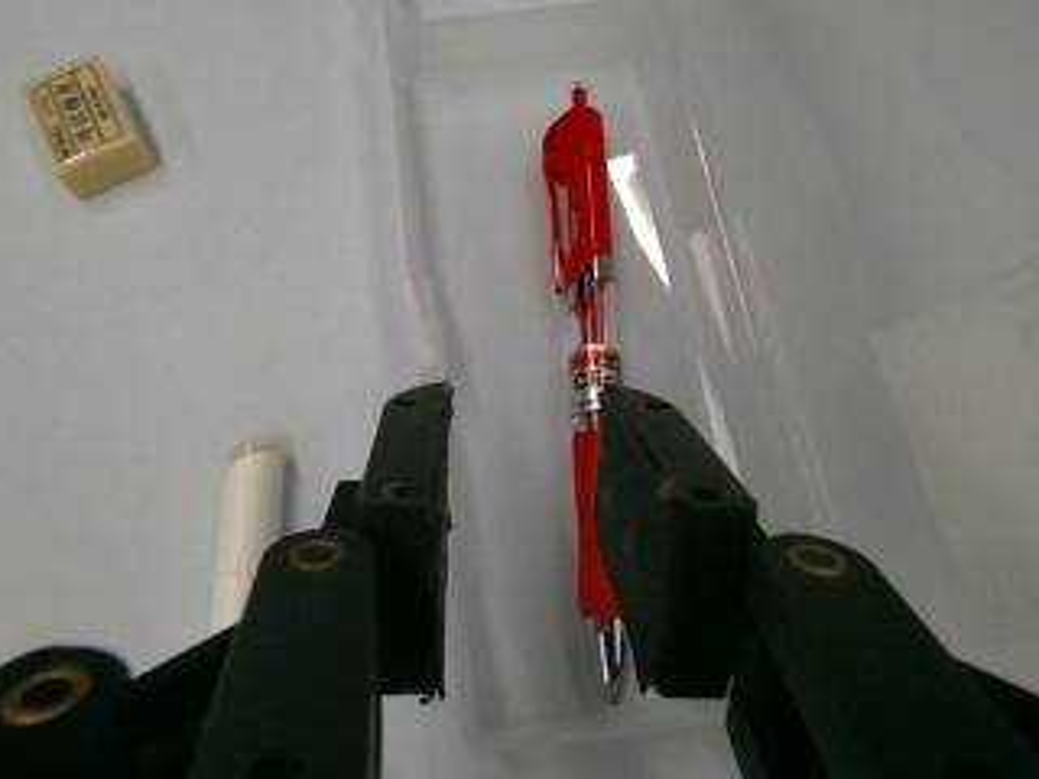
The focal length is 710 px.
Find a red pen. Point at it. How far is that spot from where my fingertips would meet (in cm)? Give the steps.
Where the fingertips would meet: pixel (509, 430), depth: about 11.2 cm
Red pen: pixel (576, 141), depth: about 17.7 cm
Forward = object depth - fingertip depth = 17.7 - 11.2 = 6.5 cm
Right of the fingertips: about 2.2 cm
Down from the fingertips: about -6.9 cm
Straight-line distance = sqrt(forward^2 + right^2 + down^2) = sqrt(6.5^2 + 2.2^2 + (-6.9)^2) = 9.7 cm
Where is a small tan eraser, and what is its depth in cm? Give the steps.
Location: (92, 141)
Opposite edges: (57, 69), (114, 182)
Size in pixels = sqrt((114 - 57)^2 + (182 - 69)^2) = 127 px
Physical size: about 3.5 cm
Distance = focal length * physical size / size in pixels = 710 * 3.5 / 127 = 19.6 cm
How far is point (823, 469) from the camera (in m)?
0.158
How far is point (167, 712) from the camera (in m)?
0.062
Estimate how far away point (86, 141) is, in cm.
18.1
